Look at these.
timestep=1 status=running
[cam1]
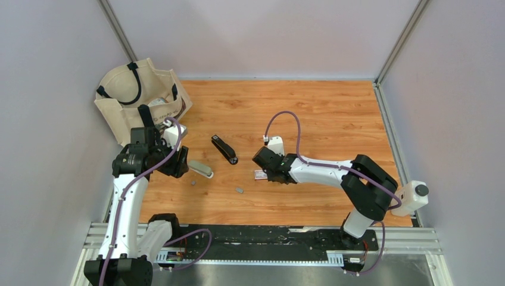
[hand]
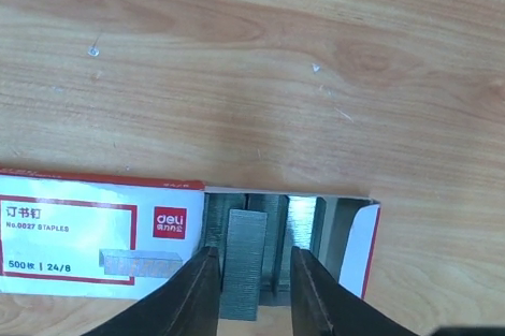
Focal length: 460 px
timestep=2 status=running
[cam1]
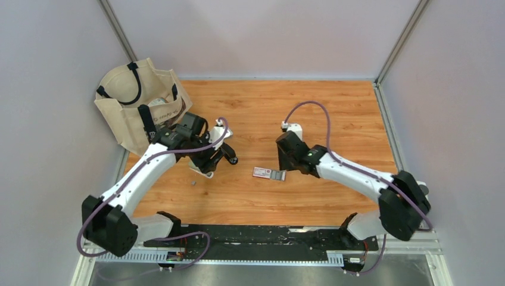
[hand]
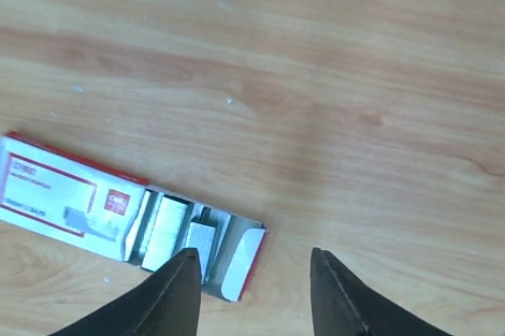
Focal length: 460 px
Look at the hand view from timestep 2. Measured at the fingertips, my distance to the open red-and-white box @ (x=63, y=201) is 10.2 cm.
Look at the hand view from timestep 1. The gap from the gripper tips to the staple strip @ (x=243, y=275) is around 0.7 cm.
